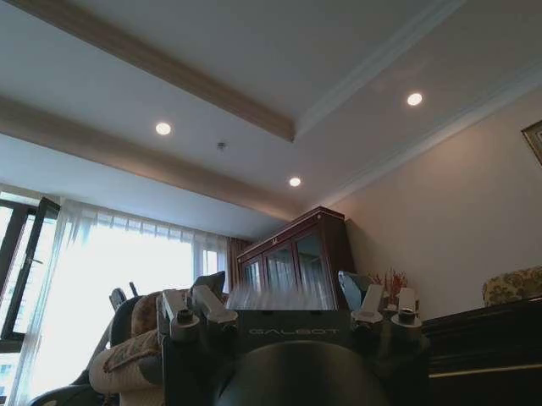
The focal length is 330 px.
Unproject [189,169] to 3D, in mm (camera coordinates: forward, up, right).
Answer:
(3544, 385, -831)

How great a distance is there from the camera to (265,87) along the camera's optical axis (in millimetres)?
2811

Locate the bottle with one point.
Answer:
[279, 298]

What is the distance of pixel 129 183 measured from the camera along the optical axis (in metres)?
3.307

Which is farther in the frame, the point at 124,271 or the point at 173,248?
the point at 173,248

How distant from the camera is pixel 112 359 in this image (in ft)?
4.640

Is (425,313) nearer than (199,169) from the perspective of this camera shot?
Yes

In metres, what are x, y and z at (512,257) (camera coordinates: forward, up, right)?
(2.447, -0.389, 1.835)

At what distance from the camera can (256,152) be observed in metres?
3.380

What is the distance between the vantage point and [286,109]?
3.058 metres

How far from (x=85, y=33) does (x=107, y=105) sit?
632mm

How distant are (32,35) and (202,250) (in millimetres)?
2940

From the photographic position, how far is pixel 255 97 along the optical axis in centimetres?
289.7

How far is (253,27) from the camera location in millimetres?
2320

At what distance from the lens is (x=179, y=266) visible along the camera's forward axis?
13.507 ft

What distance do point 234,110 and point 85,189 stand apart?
5.833 ft

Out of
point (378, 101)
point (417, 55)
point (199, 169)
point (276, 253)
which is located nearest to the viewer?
point (417, 55)

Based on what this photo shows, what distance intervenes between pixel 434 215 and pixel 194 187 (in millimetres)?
2370
